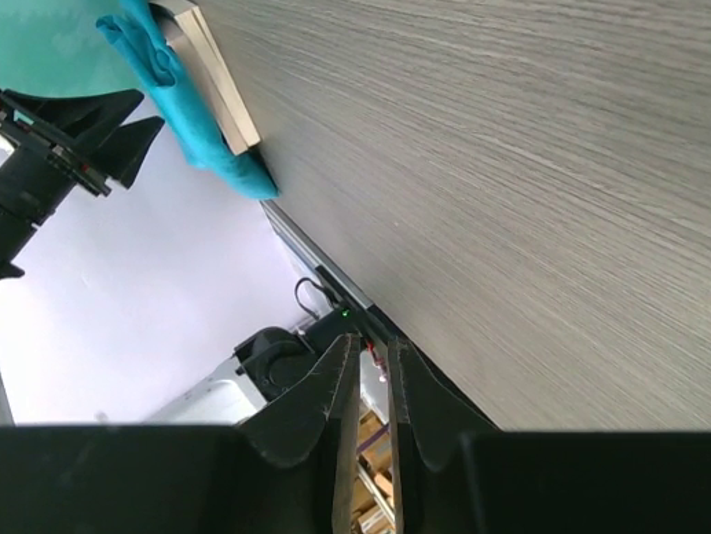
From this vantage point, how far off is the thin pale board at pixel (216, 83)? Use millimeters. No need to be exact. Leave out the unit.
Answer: 534
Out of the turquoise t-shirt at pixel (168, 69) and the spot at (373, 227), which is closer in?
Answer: spot at (373, 227)
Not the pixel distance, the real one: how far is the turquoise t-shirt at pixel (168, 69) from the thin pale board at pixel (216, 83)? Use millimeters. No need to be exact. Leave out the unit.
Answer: 45
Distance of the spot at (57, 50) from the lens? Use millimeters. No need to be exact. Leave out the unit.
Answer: 641
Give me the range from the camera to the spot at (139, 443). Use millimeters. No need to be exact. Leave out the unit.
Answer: 35
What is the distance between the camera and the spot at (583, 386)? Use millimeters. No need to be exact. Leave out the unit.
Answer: 253
